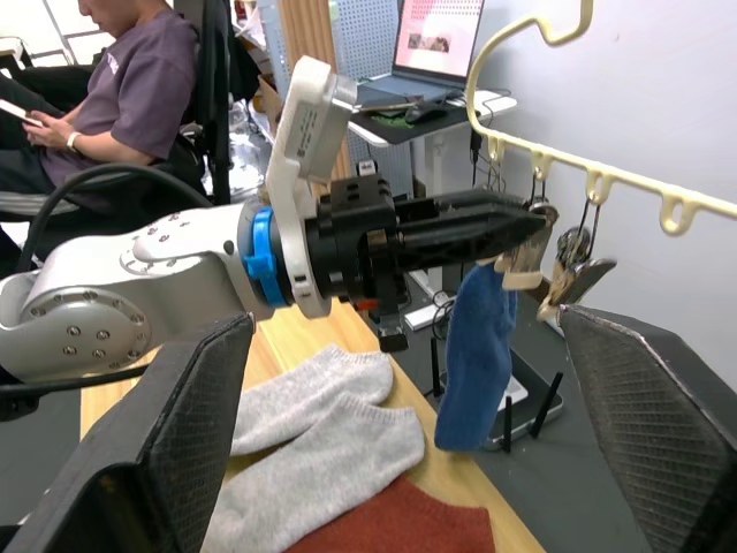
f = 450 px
Query: What's the camera's distance to the seated person at pixel (116, 69)?
Result: Depth: 105.8 cm.
Query: Give the depth of the laptop at pixel (439, 40) relative to the camera.
Result: I'd estimate 129.9 cm.
Query: Of the spot at pixel (678, 424) and the spot at pixel (266, 446), is the latter farther from the camera? (yes/no)
Result: Yes
Query: From where this photo was taken, how far away is the spot at pixel (499, 500)?
Result: The spot at pixel (499, 500) sits about 33.8 cm away.
Query: Say the depth of the spot at pixel (139, 341).
Result: Looks like 22.1 cm.
Query: Work out how far the laptop at pixel (439, 40) is from the seated person at pixel (116, 69).
Result: Best guess: 86.5 cm.
Query: Checking: how far is the spot at pixel (578, 354) from my camera right now?
Result: Maybe 9.9 cm.
